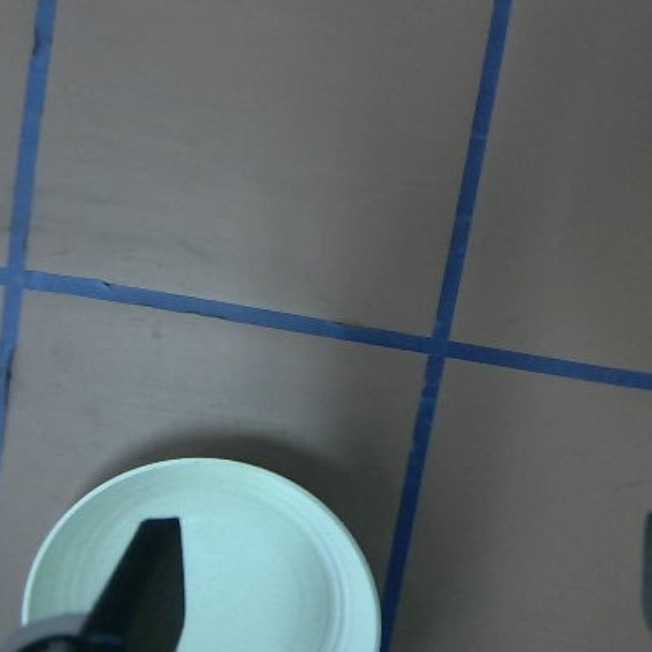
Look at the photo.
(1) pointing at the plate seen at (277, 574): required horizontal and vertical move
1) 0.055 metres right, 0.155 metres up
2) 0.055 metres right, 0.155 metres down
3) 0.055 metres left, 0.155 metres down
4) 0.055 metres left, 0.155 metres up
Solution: 3
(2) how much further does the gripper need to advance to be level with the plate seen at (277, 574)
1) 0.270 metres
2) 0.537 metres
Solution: 1
